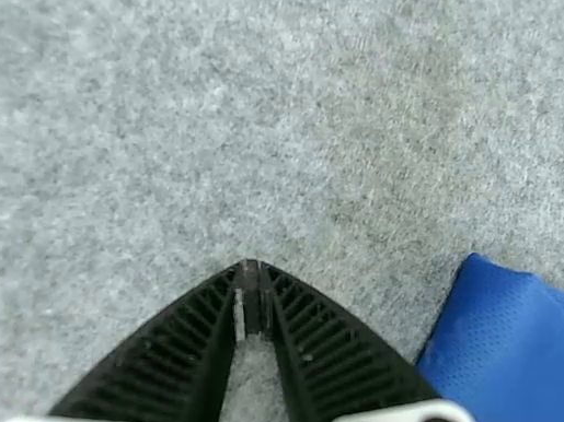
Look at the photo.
[INFO] point (184, 163) z distance from camera: 120 mm
[INFO] measured distance point (447, 107) to point (84, 350): 116 mm
[INFO] point (168, 269) → point (521, 241) length: 109 mm
[INFO] sensor-to-point (168, 269) distance: 120 mm
[INFO] Distance (point (462, 184), point (294, 358)): 83 mm
[INFO] nearest pick (point (521, 241), point (294, 358)): Point (294, 358)
[INFO] point (462, 184) distance to camera: 149 mm
[INFO] distance camera to point (84, 350): 114 mm
